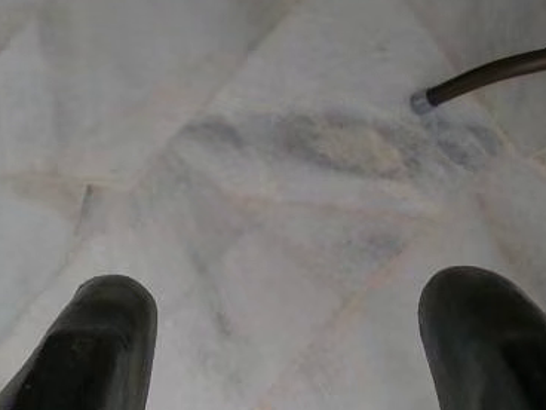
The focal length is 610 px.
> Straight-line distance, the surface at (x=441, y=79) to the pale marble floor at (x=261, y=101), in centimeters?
22.2 cm or so.
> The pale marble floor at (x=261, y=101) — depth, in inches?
I'd say 31.2 in.
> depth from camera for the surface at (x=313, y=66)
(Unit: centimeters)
Looks like 79.0 cm.
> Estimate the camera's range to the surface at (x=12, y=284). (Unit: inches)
The depth is 31.4 in.
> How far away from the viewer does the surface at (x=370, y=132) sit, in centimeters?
Somewhere near 74.1 cm.
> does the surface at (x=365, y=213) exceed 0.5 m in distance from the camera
yep
